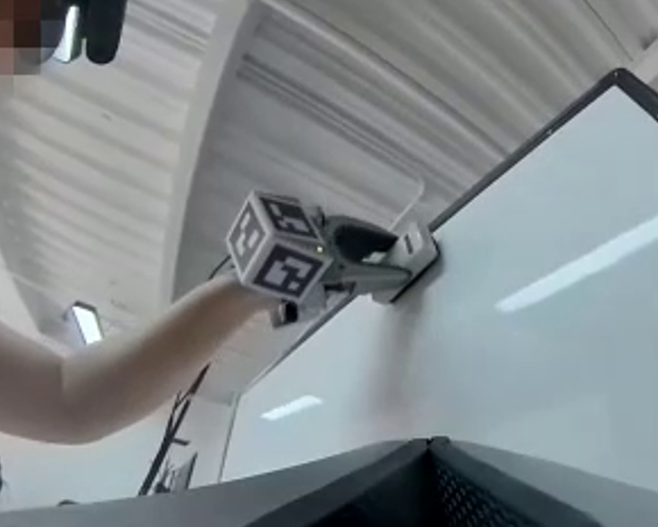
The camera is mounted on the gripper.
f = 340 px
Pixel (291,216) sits 342 millimeters from the camera.
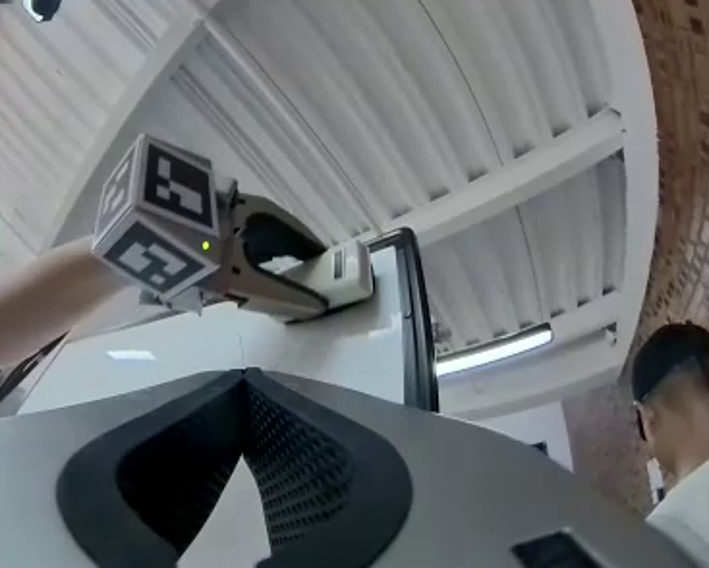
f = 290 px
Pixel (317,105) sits 1317 millimeters from the camera.
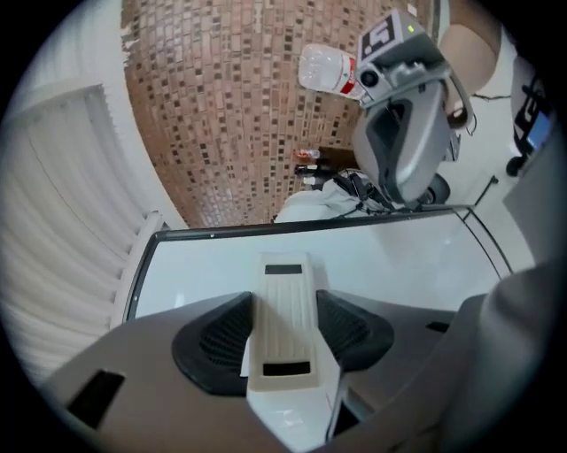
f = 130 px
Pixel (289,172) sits 1213 millimeters from the camera.
